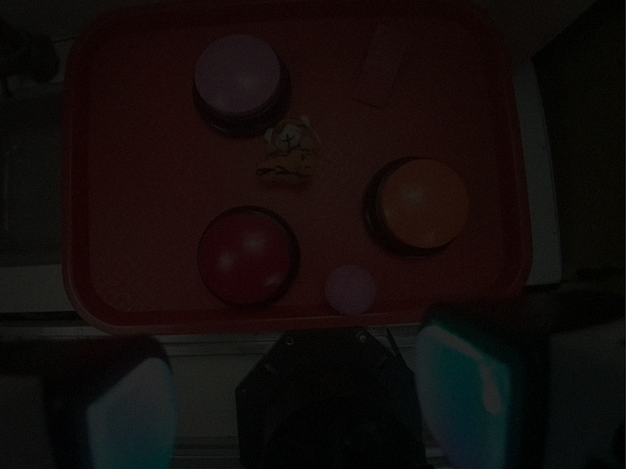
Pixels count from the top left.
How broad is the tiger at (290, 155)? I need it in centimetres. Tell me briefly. About 4.8 cm.
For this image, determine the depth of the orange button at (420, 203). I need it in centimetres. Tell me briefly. The camera is 24.3 cm from the orange button at (420, 203).
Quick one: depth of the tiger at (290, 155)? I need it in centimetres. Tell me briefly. The tiger at (290, 155) sits about 25.2 cm away.
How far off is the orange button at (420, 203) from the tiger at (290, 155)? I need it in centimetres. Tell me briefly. Close to 10.6 cm.
